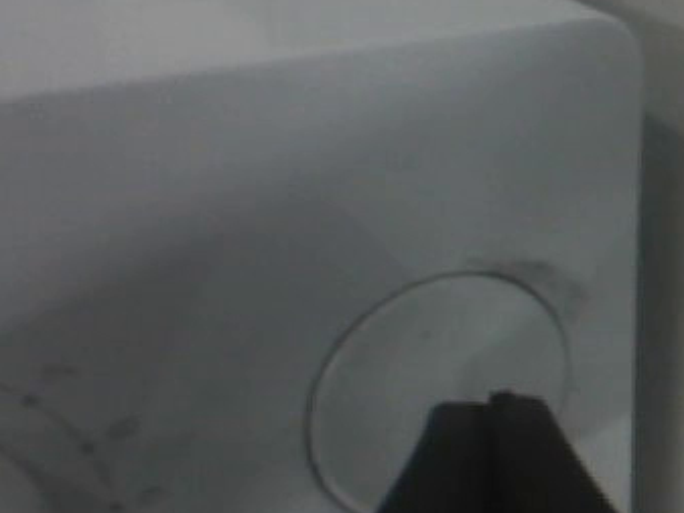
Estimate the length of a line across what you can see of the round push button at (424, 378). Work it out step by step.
Physical size ~ 3.4 cm
Opposite edges: (305, 450), (549, 304)
Size in the image = sqrt((549 - 305)**2 + (450 - 304)**2) = 284 px
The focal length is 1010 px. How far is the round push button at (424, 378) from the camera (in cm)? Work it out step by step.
Depth = focal length * physical size / size in the image = 1010 * 3.4 / 284 = 12.1 cm
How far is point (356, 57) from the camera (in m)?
0.108
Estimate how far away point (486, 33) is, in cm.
11.4
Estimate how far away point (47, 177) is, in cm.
9.7
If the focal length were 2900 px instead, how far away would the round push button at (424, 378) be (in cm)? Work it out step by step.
Depth = focal length * physical size / size in the image = 2900 * 3.4 / 284 = 34.7 cm
